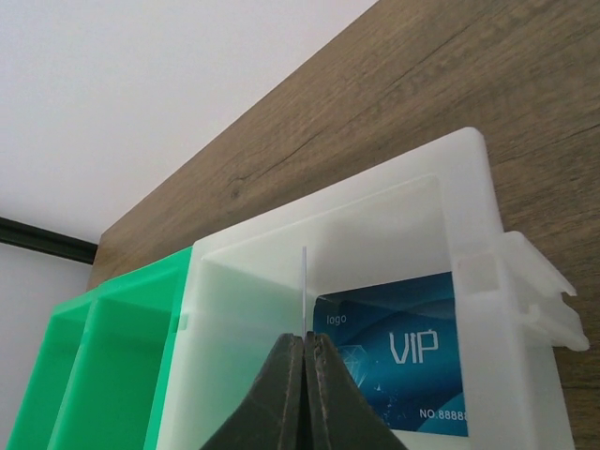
Operator: Which lies at the greater depth: the spot at pixel (x=425, y=246) or the spot at pixel (x=128, y=187)? Return JSON.
Robot: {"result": "spot at pixel (x=128, y=187)"}
Operator: Which lies at the greater depth: the spot at pixel (x=270, y=266) or the spot at pixel (x=77, y=149)? Return JSON.
Robot: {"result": "spot at pixel (x=77, y=149)"}
Operator: Which lies at the greater depth: the spot at pixel (x=549, y=92) or the spot at pixel (x=471, y=93)? Return JSON.
Robot: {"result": "spot at pixel (x=471, y=93)"}
Operator: Estimate the distance from the camera to the spot at pixel (x=460, y=220). Give it in meters. No need to be exact. Return JSON.
Robot: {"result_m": 0.08}
